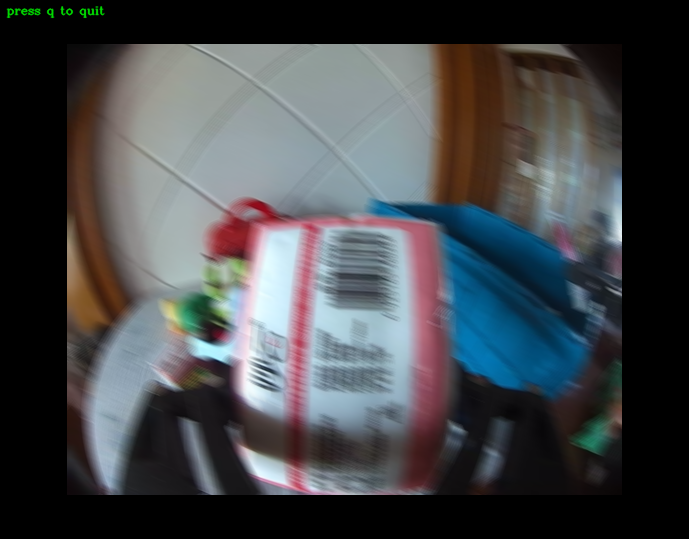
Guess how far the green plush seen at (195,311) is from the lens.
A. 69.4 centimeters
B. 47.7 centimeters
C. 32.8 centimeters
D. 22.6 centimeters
B.
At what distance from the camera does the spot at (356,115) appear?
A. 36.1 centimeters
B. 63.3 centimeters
B.
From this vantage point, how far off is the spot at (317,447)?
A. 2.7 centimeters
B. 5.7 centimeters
B.
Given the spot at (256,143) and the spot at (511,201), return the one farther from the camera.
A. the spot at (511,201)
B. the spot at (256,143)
A.
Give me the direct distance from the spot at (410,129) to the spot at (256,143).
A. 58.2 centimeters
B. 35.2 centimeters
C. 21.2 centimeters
A.
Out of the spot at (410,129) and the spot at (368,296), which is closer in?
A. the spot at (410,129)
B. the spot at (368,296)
B.
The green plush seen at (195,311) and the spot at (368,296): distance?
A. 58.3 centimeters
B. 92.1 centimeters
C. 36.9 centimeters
A.
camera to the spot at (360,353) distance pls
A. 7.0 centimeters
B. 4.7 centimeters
A.
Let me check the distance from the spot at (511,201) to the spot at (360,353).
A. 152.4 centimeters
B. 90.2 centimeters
A.
